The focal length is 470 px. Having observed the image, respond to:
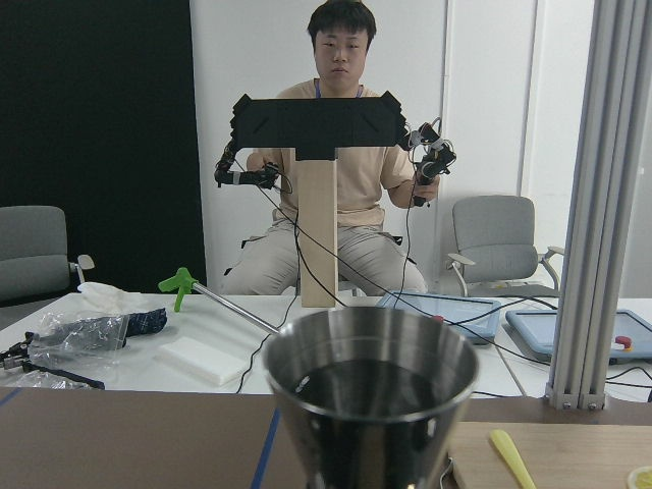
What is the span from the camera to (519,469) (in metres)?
0.491

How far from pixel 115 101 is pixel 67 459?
7.021ft

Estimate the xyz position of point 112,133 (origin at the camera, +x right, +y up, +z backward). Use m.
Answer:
(-1.062, 0.562, -2.349)

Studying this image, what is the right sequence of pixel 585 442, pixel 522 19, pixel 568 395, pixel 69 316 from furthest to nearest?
pixel 522 19 > pixel 69 316 > pixel 568 395 > pixel 585 442

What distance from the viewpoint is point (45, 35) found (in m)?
2.241

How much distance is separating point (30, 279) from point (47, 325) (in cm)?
143.8

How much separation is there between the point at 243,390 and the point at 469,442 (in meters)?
0.466

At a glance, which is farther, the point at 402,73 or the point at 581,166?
the point at 402,73

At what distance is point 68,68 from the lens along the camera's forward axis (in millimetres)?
2279

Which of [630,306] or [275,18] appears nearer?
[630,306]

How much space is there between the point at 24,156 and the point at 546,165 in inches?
104.44

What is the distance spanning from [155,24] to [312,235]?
1.628m

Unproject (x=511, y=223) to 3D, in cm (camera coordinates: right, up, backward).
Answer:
(93.4, 11.9, -239.0)

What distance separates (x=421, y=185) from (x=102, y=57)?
177.7cm

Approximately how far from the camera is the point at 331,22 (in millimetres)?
1389

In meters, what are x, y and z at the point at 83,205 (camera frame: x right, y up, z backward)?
(-1.248, 0.215, -2.426)

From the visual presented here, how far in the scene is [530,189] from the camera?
247.3 centimetres

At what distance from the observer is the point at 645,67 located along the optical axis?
1.702 ft

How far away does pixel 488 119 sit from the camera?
7.800ft

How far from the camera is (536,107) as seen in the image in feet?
7.737

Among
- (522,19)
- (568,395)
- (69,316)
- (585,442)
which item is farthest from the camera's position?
(522,19)

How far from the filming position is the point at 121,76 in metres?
2.290

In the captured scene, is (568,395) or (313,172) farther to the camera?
(313,172)
